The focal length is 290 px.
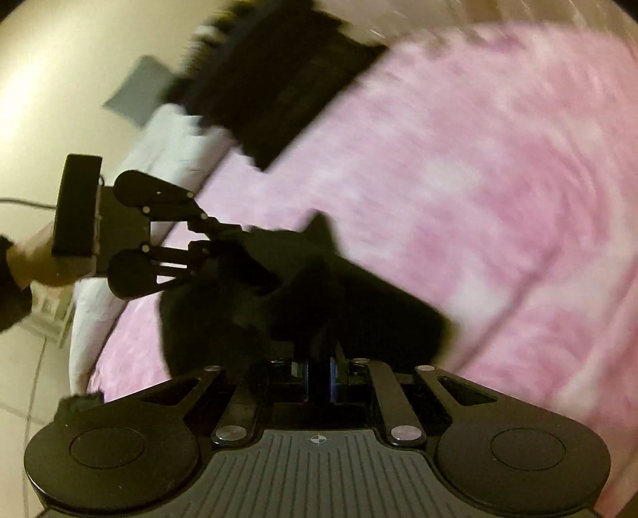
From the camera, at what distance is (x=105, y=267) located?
17.6 centimetres

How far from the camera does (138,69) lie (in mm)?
1279

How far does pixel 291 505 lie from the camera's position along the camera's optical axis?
4.0cm

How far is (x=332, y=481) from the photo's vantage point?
0.046 metres

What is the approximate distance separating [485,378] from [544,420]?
0.509 ft

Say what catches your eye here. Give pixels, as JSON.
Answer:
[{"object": "bedspread", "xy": [499, 179]}]

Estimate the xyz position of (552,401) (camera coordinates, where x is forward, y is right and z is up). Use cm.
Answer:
(14.6, 16.6, -8.7)

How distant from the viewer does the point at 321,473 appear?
0.048 m

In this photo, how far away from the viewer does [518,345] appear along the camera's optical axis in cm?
17.8

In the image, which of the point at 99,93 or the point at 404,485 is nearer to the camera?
the point at 404,485

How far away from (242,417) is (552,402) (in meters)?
0.208

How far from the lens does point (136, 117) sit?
1399mm

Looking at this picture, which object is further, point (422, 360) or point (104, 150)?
point (104, 150)

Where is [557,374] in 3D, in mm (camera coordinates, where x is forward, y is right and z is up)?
(151, 171, -69)

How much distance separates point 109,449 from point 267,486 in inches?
1.37

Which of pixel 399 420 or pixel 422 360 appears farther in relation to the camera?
pixel 422 360

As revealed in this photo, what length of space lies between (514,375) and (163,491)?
8.64 inches

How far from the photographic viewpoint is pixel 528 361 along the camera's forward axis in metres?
0.169
